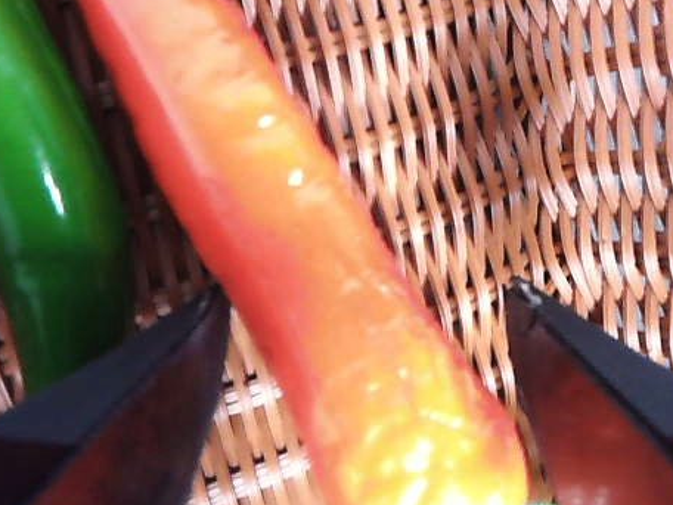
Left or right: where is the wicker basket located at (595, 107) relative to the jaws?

right

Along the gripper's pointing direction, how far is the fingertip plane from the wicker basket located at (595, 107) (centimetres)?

3.8 centimetres

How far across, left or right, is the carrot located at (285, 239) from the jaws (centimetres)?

left by 1.6 centimetres

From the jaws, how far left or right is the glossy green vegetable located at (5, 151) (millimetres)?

left by 58 millimetres

